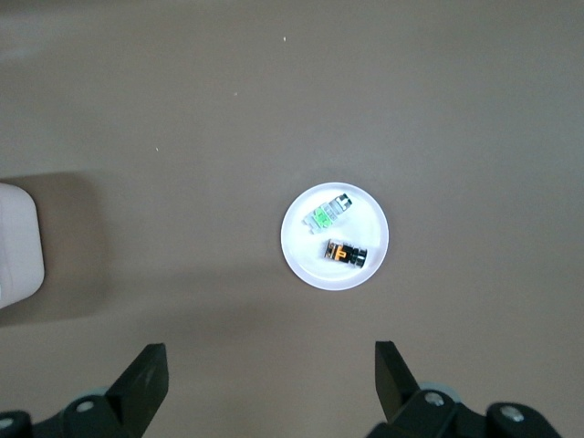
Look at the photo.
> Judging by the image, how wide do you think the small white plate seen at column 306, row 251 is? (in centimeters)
About 18.6 centimeters.
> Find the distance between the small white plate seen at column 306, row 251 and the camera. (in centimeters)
About 61.7 centimeters.
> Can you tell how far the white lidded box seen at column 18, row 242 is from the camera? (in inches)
About 21.4 inches.
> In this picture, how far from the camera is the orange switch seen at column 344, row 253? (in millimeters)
About 583 millimeters.
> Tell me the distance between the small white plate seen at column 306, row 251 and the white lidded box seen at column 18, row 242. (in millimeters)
About 456 millimeters.
